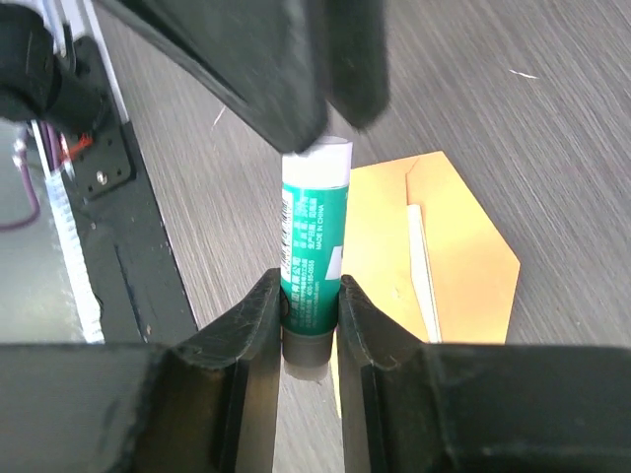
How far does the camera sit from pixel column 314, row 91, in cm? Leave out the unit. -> 7.8
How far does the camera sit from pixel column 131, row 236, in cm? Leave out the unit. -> 41.1
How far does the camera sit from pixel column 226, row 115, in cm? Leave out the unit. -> 40.4
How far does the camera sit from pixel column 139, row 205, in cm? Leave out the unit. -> 41.5
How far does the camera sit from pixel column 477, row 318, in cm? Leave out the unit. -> 31.5
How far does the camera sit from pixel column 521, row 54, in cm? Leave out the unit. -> 34.0
